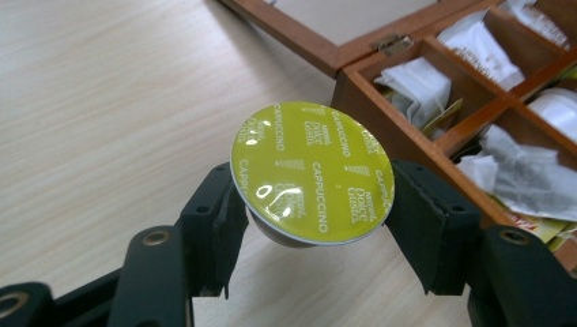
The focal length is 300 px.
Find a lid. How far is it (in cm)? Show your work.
Pixel: (313, 179)
Opposite edges: (233, 173), (392, 173)
Size in pixels = 392 − 233 = 159 px
Physical size ≈ 4.8 cm
Depth = focal length × physical size ÷ size in pixels = 300 × 4.8 ÷ 159 = 9.1 cm
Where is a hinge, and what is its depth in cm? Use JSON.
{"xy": [398, 42], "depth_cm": 18.0}
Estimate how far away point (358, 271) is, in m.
0.16
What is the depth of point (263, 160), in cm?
8.8
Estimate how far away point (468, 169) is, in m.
0.15
